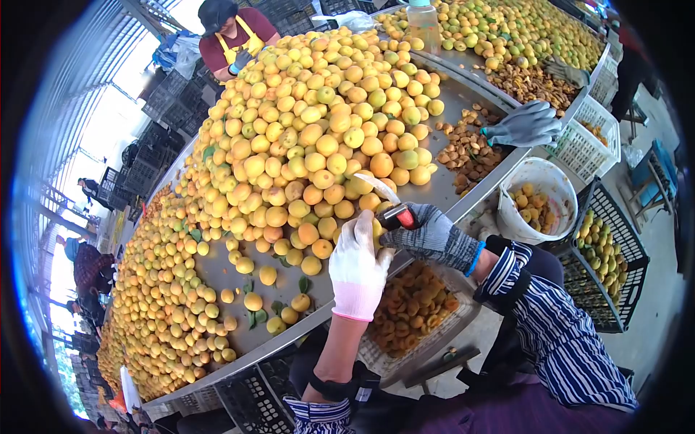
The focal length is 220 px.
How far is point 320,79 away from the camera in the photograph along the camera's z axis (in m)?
0.465

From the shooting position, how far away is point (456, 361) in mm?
618

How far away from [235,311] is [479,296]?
589 millimetres

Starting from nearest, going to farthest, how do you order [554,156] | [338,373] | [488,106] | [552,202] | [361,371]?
[338,373] < [361,371] < [488,106] < [552,202] < [554,156]

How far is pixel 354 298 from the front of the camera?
0.901ft

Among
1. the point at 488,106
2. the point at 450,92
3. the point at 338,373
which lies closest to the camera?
the point at 338,373

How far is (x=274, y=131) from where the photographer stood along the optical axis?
0.479 m

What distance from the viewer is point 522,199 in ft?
1.990

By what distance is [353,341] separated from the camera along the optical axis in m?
0.278

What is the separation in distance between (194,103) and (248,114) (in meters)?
1.916

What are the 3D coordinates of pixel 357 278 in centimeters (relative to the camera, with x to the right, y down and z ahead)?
(0.4, 6.8, 27.1)

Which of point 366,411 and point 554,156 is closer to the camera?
point 366,411

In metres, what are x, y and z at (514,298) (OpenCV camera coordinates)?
(0.218, 0.101, 0.231)

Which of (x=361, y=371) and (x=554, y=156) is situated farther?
(x=554, y=156)

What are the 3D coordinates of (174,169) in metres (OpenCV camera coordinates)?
(-0.960, -0.295, 0.877)

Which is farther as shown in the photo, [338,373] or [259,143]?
[259,143]

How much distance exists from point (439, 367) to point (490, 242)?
48.0cm

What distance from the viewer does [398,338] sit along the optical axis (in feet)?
2.182

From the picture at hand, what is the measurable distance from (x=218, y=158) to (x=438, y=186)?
1.857 feet

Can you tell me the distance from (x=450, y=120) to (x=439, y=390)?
35.90 inches

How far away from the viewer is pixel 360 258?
0.884 ft

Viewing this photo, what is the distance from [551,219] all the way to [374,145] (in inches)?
28.04

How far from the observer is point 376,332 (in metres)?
0.720
